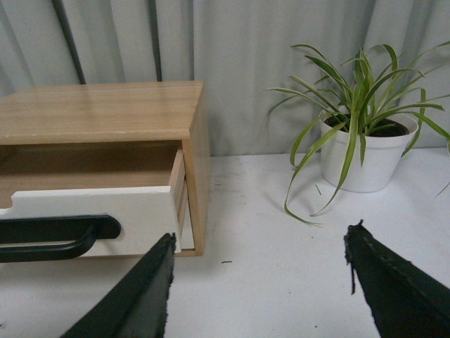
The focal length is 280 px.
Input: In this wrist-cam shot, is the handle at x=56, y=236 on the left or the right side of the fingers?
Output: Left.
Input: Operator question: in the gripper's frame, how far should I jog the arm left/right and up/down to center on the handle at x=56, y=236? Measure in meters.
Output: Left: 0.171 m, down: 0.119 m.
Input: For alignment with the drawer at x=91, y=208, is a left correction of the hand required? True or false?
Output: True.
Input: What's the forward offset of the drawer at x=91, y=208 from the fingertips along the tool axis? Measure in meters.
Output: 0.131 m.
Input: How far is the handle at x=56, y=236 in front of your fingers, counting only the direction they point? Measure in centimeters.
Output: 12.5 cm.
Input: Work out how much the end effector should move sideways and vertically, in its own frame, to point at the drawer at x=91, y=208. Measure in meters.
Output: Left: 0.133 m, down: 0.089 m.
